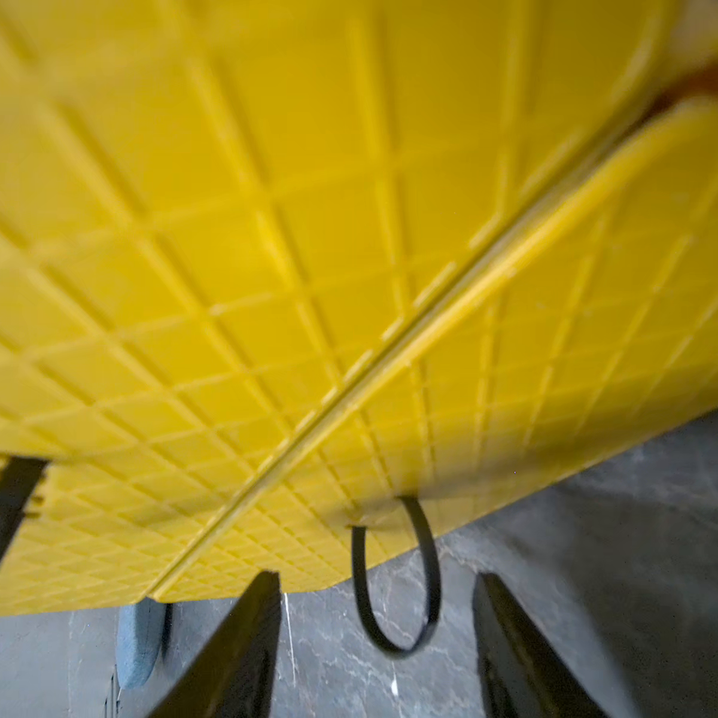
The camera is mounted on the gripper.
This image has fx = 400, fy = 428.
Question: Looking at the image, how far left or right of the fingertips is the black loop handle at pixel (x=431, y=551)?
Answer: Approximately 1.1 centimeters to the right.

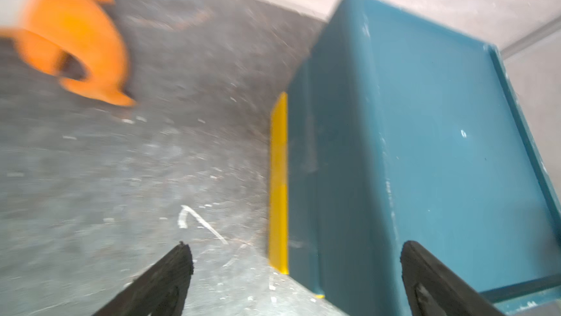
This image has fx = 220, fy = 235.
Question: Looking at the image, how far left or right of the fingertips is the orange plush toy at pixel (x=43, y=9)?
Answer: Approximately 27.4 centimeters to the left.

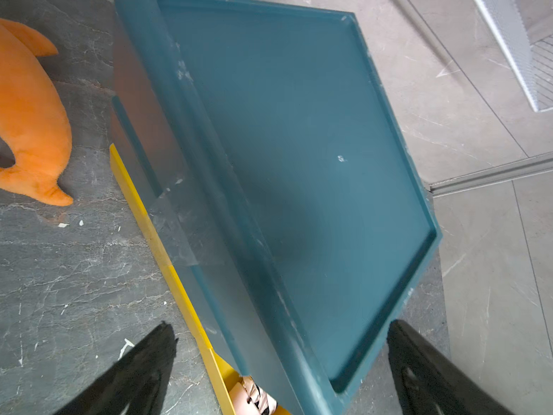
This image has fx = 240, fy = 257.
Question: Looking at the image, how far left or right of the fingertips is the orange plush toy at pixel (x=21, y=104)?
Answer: Approximately 22.3 centimeters to the left.

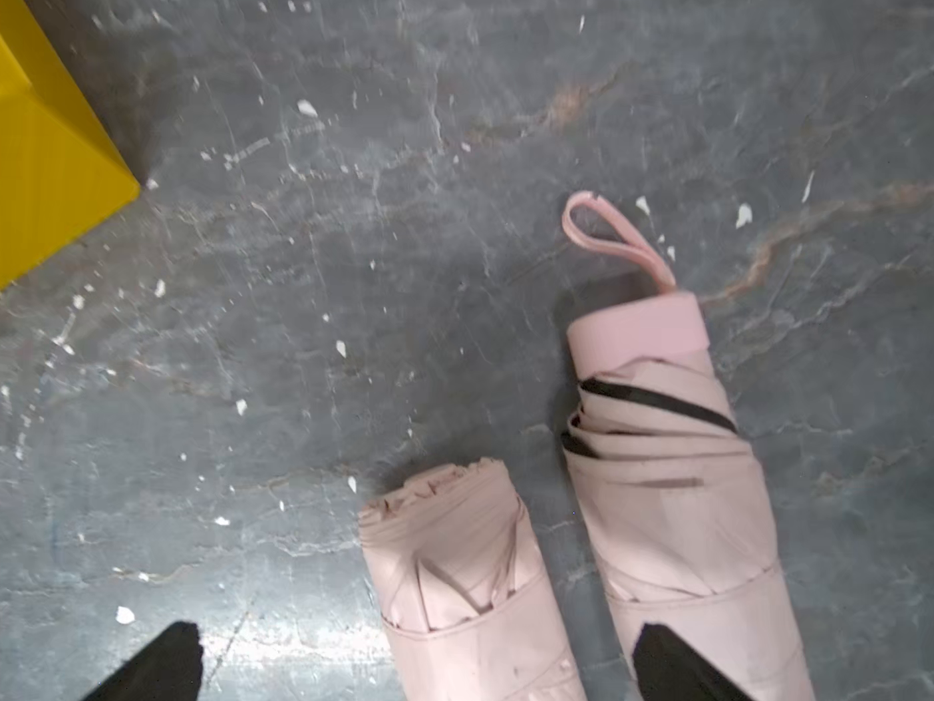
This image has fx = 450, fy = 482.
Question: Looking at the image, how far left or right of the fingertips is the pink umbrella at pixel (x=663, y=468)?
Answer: Approximately 8.7 centimeters to the right.

